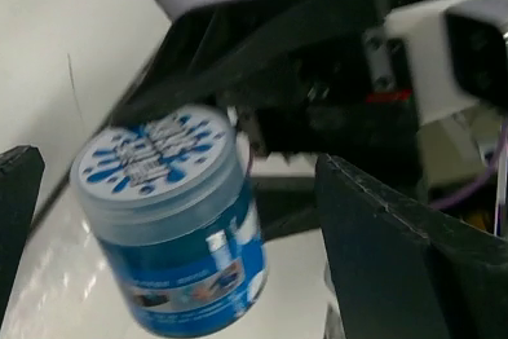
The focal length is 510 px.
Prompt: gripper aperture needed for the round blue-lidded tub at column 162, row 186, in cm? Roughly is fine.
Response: 6 cm.

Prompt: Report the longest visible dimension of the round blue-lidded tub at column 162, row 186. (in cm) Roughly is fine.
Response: 9 cm.

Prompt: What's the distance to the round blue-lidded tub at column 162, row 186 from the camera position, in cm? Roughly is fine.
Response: 18 cm.

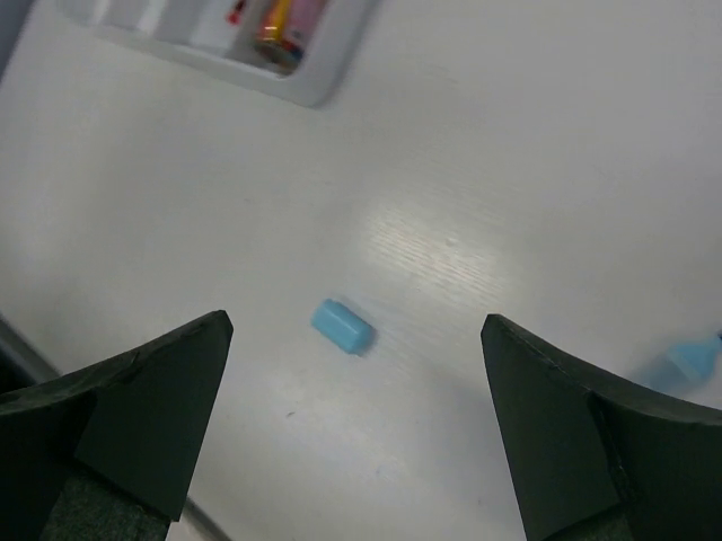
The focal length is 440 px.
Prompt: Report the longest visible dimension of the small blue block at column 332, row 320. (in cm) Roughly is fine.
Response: 4 cm.

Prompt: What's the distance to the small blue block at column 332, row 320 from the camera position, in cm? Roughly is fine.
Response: 31 cm.

